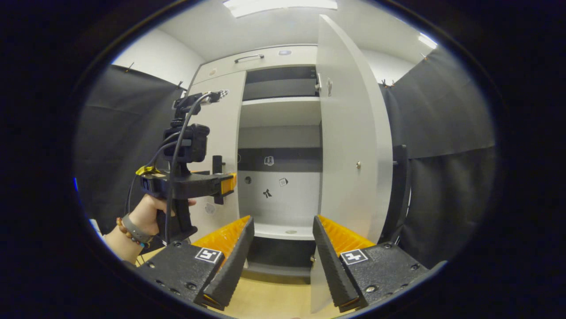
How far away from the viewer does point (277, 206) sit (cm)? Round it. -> 59 centimetres.
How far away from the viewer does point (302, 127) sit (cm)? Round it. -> 57 centimetres.
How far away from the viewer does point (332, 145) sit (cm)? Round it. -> 23 centimetres.
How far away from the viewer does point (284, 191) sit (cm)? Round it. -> 58 centimetres.
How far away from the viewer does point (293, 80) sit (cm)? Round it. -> 41 centimetres.
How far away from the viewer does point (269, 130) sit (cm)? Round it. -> 59 centimetres.
